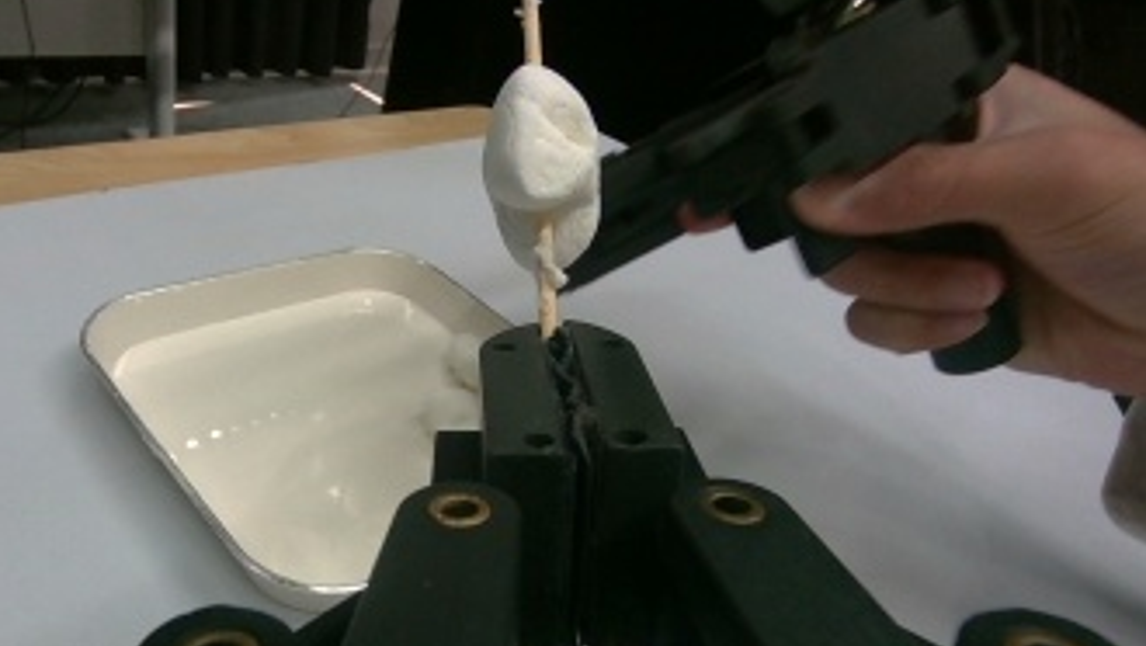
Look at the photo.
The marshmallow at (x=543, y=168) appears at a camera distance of 9 centimetres.
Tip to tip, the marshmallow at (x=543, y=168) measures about 3 centimetres.
